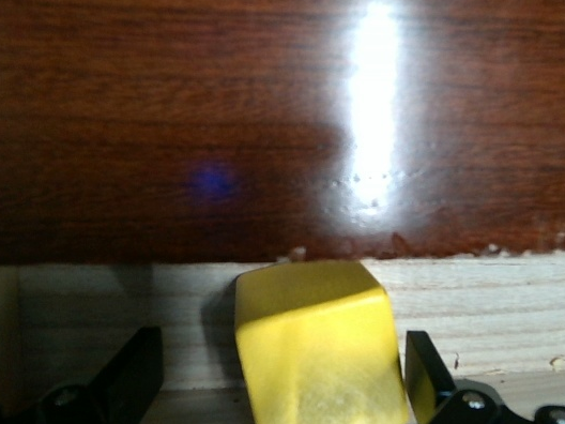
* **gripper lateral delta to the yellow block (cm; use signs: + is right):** 1.1
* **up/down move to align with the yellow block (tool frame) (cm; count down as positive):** -2.3
